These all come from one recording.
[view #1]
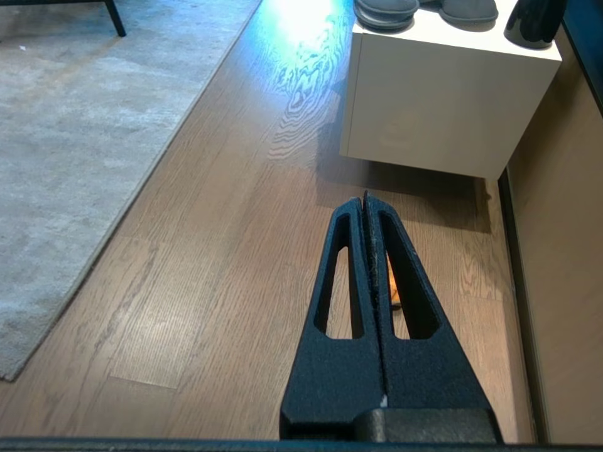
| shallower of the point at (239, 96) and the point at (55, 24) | The point at (239, 96). |
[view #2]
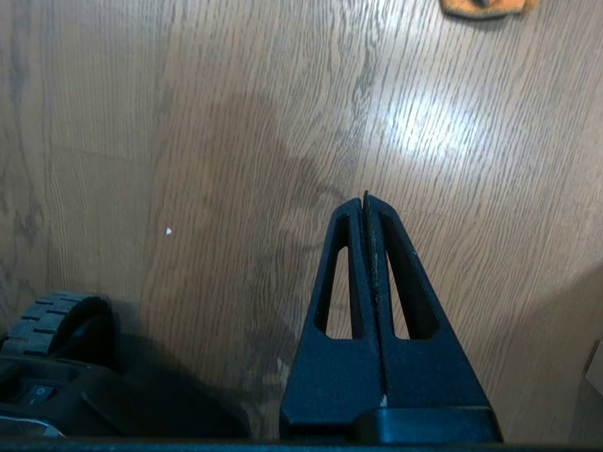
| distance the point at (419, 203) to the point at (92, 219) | 16.7 inches. |
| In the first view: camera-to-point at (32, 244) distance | 35.8 inches. |
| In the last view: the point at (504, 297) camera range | 20.2 inches. |
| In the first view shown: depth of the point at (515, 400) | 27.9 inches. |
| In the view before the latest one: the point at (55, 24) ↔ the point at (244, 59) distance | 28.5 inches. |
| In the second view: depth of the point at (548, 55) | 17.6 inches. |
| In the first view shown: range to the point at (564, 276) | 26.6 inches. |
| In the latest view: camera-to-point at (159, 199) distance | 20.7 inches. |
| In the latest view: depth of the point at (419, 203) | 19.5 inches. |
